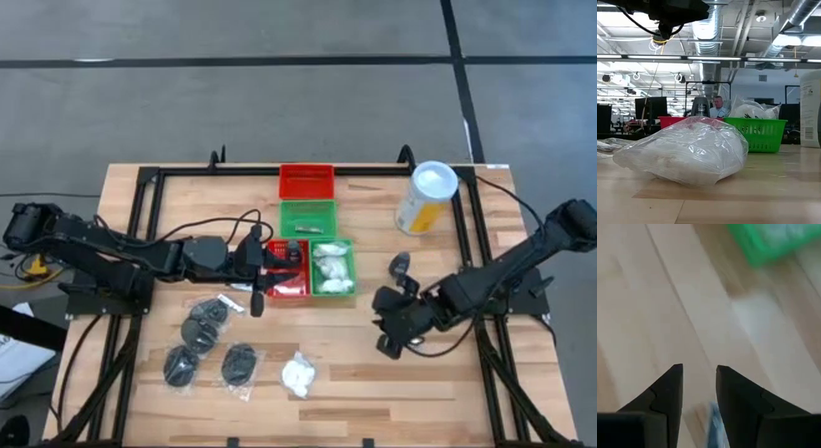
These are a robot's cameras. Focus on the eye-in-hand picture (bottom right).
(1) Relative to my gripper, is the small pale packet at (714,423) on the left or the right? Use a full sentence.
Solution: The small pale packet at (714,423) lies to the gripper's right.
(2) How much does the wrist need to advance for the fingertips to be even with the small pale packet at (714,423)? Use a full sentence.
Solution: Moving straight along its axis, the tool tip reaches the level of the small pale packet at (714,423) after 1.9 in.
